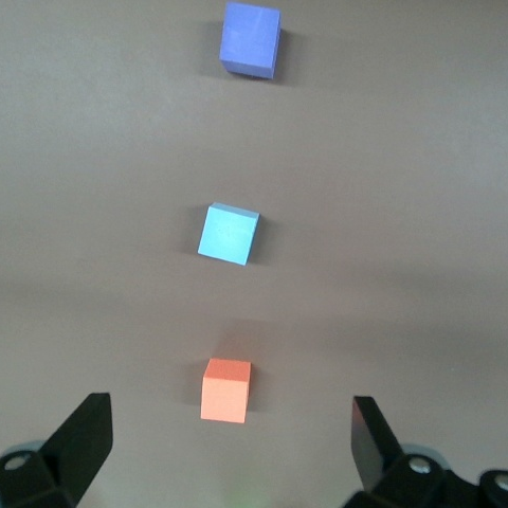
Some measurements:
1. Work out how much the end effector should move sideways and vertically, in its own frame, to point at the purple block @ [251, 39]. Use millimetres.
It's 1 mm to the right and 264 mm up in the gripper's frame.
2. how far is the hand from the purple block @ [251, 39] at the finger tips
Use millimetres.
I estimate 416 mm.
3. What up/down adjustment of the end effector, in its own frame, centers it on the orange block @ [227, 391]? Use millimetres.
The TCP, moving up or down in the gripper frame to center on the orange block @ [227, 391], needs to go 164 mm down.
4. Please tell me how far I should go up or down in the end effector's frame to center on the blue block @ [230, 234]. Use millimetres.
The gripper's vertical error to the blue block @ [230, 234], expressed in its own frame, is 46 mm up.
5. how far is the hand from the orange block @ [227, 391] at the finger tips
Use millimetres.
I estimate 402 mm.
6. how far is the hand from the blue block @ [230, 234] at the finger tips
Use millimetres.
I estimate 347 mm.
